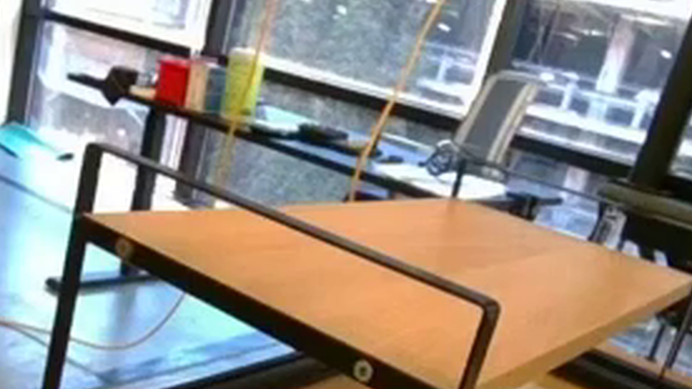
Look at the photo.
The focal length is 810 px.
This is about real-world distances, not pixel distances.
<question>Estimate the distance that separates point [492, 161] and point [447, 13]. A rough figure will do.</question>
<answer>1.1 m.</answer>
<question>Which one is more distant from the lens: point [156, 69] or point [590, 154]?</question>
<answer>Point [590, 154].</answer>
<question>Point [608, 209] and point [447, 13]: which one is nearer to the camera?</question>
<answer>Point [608, 209].</answer>
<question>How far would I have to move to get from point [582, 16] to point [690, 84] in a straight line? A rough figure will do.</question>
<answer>2.3 m.</answer>
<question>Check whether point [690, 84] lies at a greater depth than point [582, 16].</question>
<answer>No.</answer>
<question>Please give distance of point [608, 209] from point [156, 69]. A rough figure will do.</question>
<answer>1.7 m.</answer>
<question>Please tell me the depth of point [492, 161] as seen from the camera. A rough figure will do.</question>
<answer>2.5 m.</answer>
